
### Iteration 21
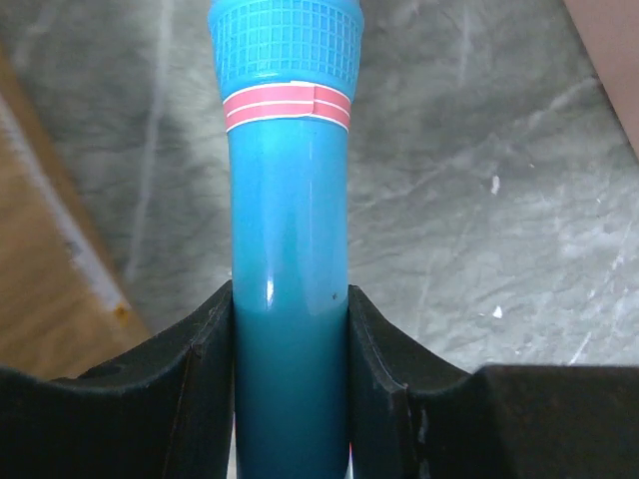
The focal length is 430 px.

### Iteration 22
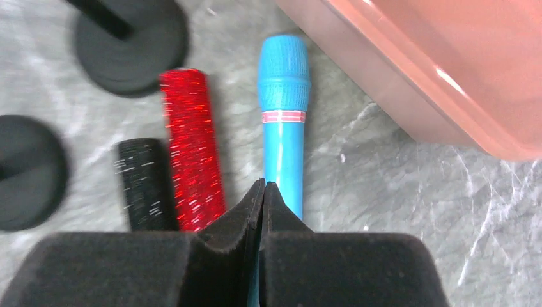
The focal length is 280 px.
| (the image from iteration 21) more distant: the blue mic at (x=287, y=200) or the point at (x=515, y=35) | The point at (x=515, y=35) |
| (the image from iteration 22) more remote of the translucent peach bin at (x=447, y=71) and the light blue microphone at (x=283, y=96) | The light blue microphone |
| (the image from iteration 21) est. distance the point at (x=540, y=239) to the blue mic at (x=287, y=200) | 15.0 centimetres |
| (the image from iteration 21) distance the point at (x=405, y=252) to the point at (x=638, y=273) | 11.8 centimetres |
